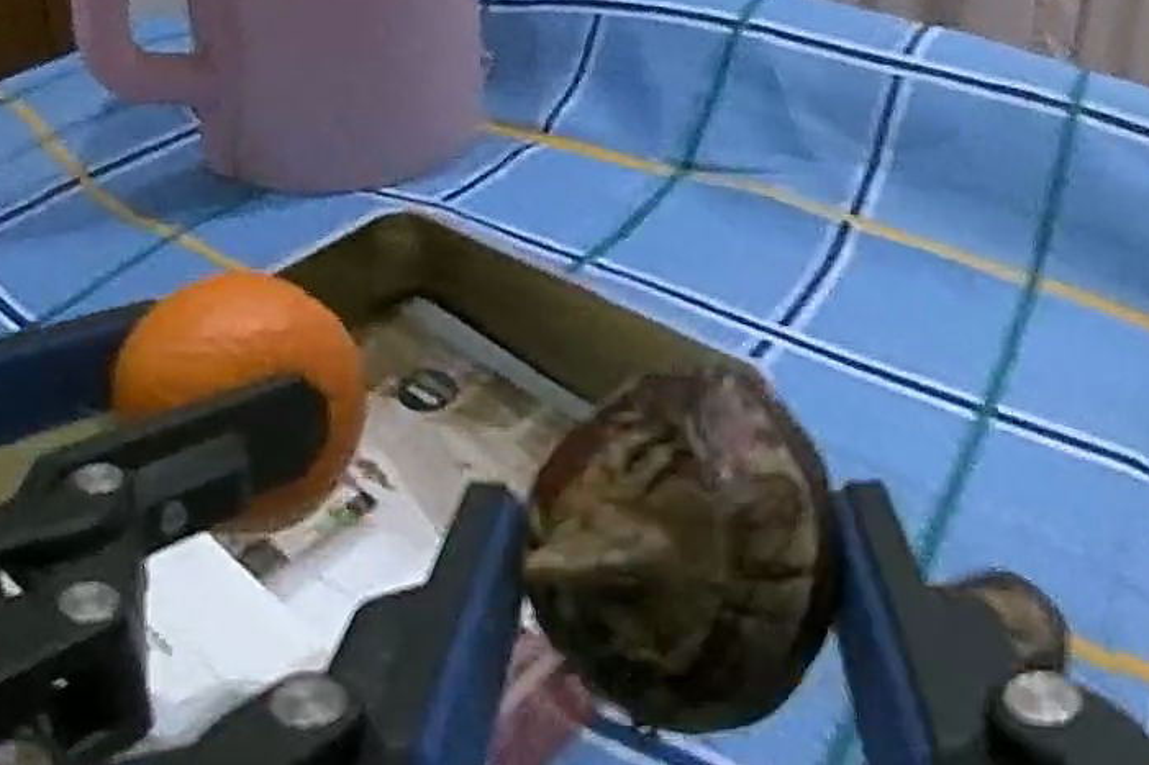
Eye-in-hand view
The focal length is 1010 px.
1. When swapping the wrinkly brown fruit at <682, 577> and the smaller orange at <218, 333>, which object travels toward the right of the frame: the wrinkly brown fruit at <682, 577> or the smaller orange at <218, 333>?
The smaller orange.
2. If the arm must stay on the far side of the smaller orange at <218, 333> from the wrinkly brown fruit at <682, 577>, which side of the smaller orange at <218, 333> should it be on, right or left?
Left.
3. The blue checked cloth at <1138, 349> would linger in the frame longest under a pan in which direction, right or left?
Right.
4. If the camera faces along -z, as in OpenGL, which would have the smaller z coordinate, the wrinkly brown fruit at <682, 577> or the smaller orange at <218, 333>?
The smaller orange.
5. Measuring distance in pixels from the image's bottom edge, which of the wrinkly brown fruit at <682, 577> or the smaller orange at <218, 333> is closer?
The wrinkly brown fruit.
